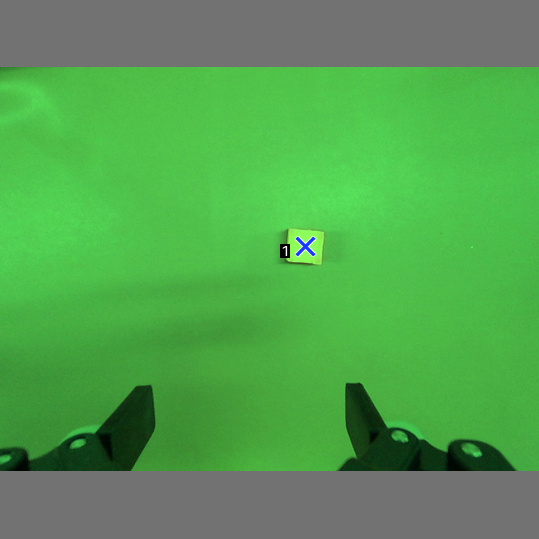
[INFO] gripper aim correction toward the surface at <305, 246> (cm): right 8 / up 5
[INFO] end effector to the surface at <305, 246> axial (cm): 44
